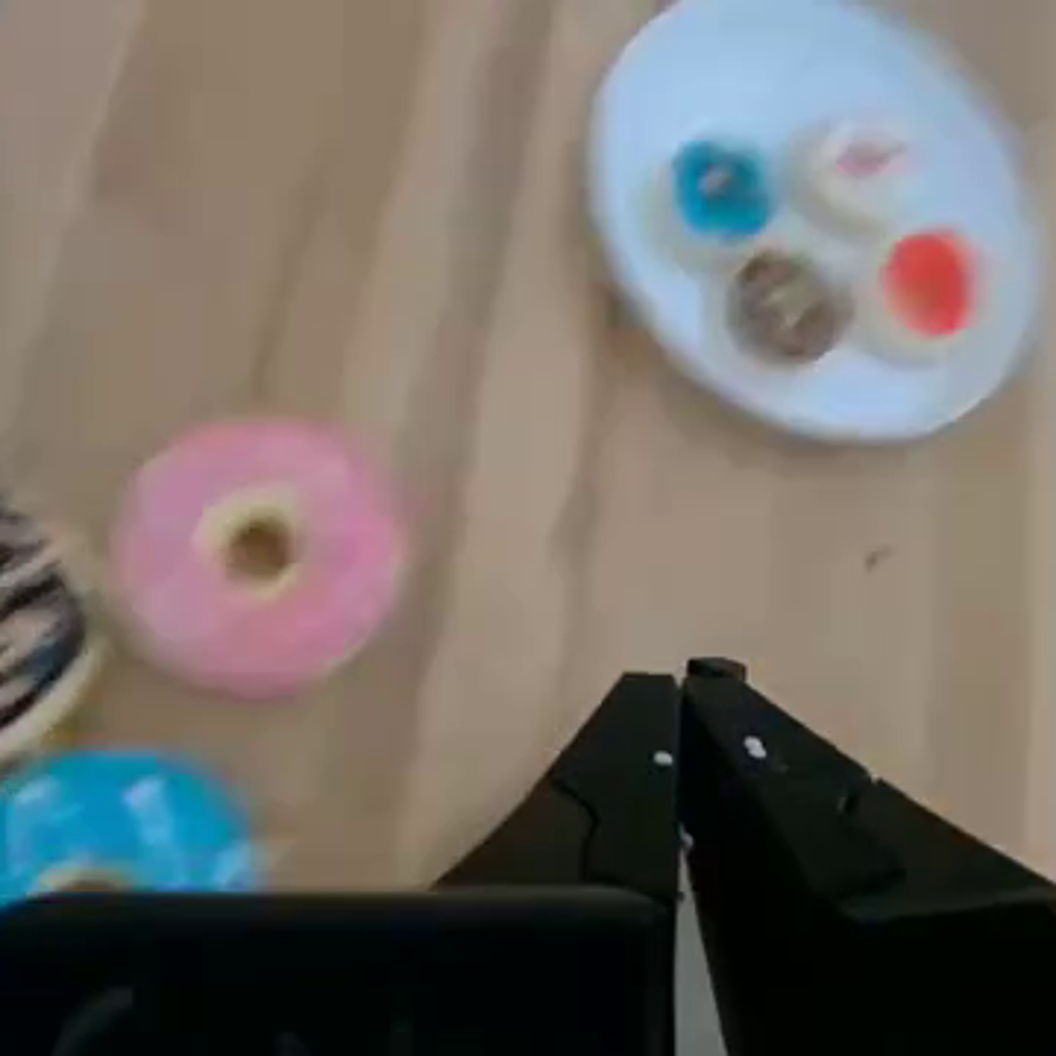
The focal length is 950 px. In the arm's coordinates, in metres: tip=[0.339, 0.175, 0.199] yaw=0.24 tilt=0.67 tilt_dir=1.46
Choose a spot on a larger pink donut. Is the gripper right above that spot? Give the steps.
Larger pink donut: pixel (256, 620)
Spot straight below the gripper: (445, 749)
Gap right in the image ≈ -0.059 m
Gap up in the image ≈ 0.035 m
Image right, in the arm's axes = (cos(yaw), sin(yaw)) = (cos(0.24), sin(0.24)) = (0.971, 0.238)
Image up, in the arm's axes = (-sin(yaw), cos(yaw)) = (-0.238, 0.971)
Move = gap right × image right + gap up × image up = -0.059 × (0.971, 0.238) + 0.035 × (-0.238, 0.971) = (-0.066, 0.020) m
Goal = tip + move = (0.339, 0.175) + (-0.066, 0.020) = (0.273, 0.195) m
Distance to move = √((-0.066)² + 0.020²) = 0.069 m
Lined up (within 0.02 m)? 0.069 ≥ 0.02, so no
